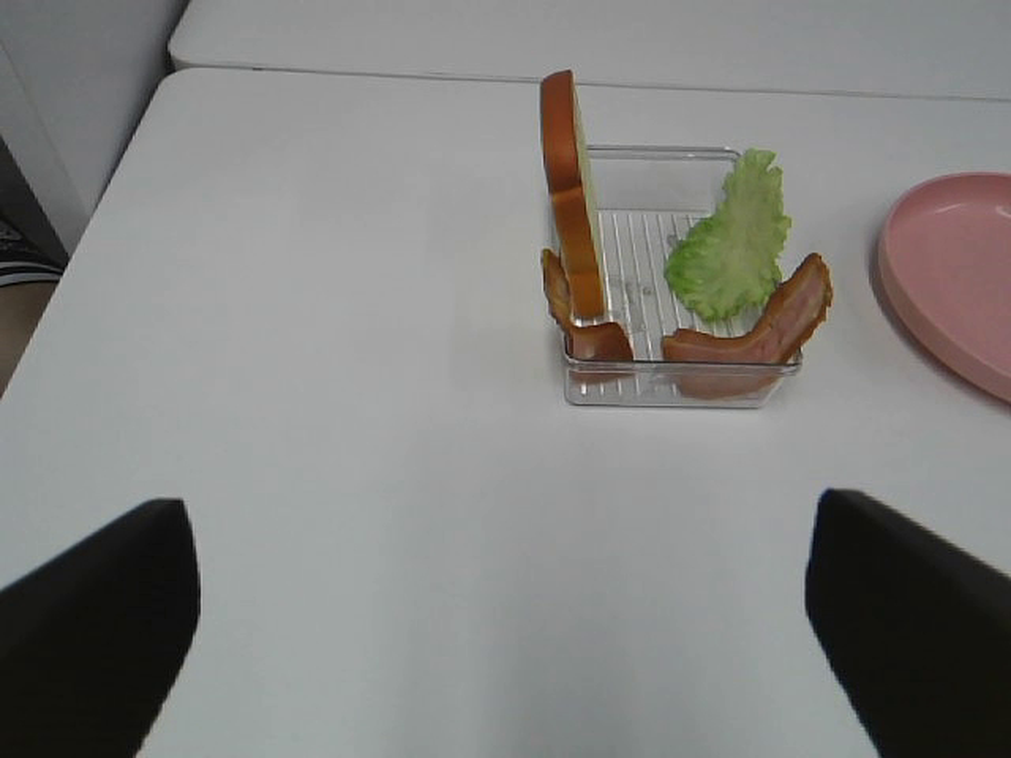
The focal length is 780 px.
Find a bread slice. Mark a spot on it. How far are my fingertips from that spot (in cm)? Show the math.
Where the fingertips would meet: at (502, 548), depth ≈ 12.1 cm
Bread slice: at (566, 165), depth ≈ 42.4 cm
Forward = object depth - fingertip depth = 42.4 - 12.1 = 30.3 cm
Right of the fingertips ≈ 3.5 cm
Down from the fingertips ≈ -12.9 cm
Total distance = √(forward² + right² + down²) = √(30.3² + 3.5² + (-12.9)²) = 33.1 cm
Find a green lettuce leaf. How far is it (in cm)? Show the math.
Position in the image: (721, 272)
Edge pixels: (694, 310), (781, 190)
Apparent size = √((781 - 694)² + (310 - 190)²) = 148 px
True size ≈ 9.2 cm
Depth = focal length × true size / apparent size = 780 × 9.2 / 148 = 48.5 cm
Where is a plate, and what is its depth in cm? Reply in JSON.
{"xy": [945, 237], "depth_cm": 55.8}
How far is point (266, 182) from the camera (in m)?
0.578
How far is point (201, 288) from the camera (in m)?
0.511
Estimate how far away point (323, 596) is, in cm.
39.0
